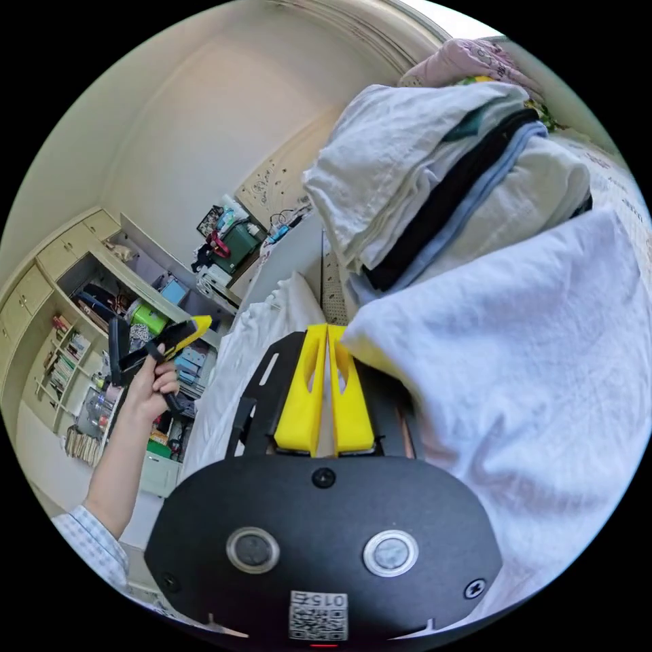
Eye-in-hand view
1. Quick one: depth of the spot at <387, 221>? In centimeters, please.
17.9
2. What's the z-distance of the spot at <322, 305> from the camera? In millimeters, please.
452
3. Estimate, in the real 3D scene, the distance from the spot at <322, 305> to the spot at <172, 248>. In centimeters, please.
325.9
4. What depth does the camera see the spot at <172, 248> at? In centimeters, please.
224.8
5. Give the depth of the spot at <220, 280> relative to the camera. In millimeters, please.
2206
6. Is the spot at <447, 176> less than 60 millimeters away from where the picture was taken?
no
